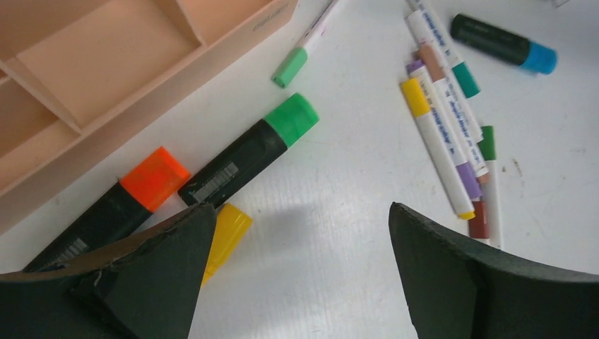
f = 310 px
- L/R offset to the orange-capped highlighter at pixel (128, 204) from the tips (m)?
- left: 0.098 m
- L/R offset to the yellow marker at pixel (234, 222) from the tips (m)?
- left: 0.041 m
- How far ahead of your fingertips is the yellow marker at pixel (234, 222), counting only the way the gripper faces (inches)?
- around 0.6 in
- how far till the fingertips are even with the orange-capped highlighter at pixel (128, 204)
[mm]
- around 15 mm
